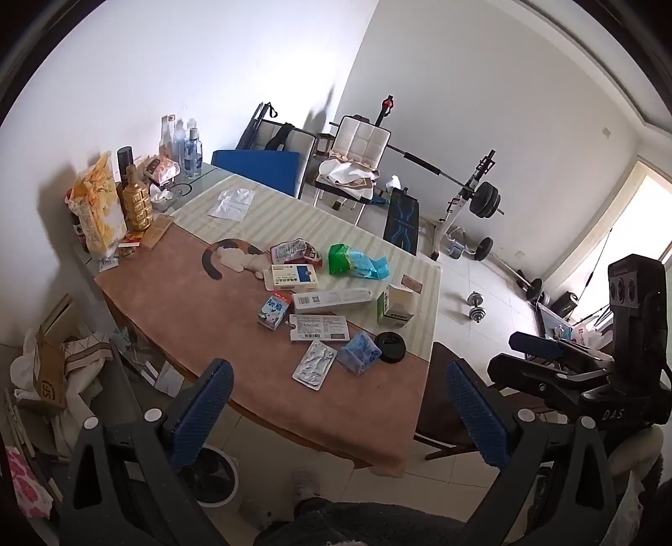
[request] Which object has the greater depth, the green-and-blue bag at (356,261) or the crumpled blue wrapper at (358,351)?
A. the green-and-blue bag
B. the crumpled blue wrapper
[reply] A. the green-and-blue bag
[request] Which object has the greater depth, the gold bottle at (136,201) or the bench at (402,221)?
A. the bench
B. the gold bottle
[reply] A. the bench
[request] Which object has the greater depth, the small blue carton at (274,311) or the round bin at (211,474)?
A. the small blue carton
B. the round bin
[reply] B. the round bin
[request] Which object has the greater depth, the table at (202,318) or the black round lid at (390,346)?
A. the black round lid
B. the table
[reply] A. the black round lid
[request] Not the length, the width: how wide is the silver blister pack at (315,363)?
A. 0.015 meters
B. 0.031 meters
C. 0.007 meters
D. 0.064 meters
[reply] D. 0.064 meters
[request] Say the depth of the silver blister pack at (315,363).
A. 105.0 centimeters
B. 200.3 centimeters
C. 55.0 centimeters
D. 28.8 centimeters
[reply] C. 55.0 centimeters
